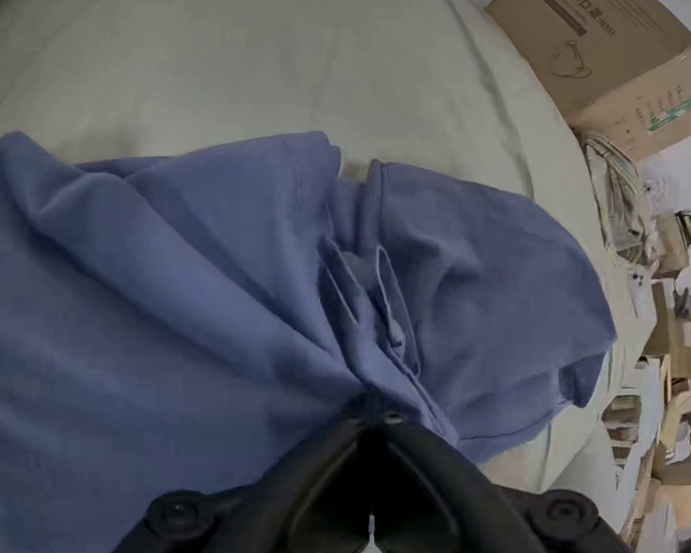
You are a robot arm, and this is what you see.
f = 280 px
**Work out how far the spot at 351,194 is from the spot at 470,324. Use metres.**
The vector from the spot at 351,194 to the spot at 470,324 has a length of 0.095 m.

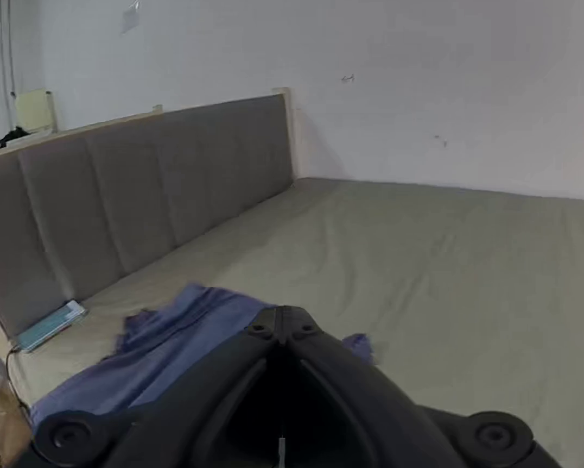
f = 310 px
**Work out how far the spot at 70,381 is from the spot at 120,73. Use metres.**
The vector from the spot at 70,381 to the spot at 120,73 has a length of 2.007 m.

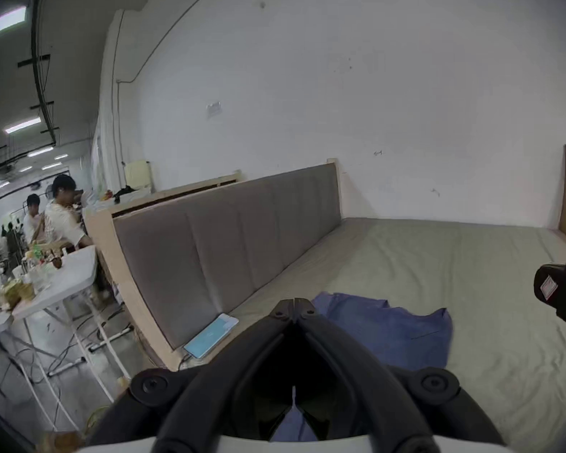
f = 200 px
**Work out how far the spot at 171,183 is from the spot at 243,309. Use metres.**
The vector from the spot at 171,183 to the spot at 243,309 has a length of 2.601 m.

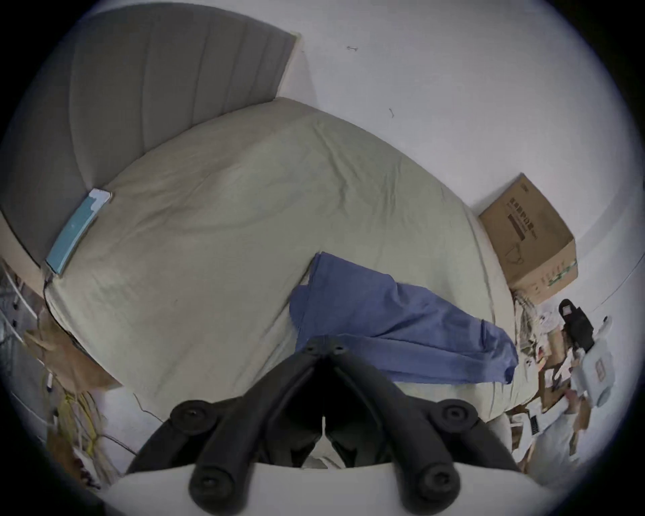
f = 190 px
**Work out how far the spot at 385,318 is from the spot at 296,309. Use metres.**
The vector from the spot at 385,318 to the spot at 296,309 has a length of 0.131 m.

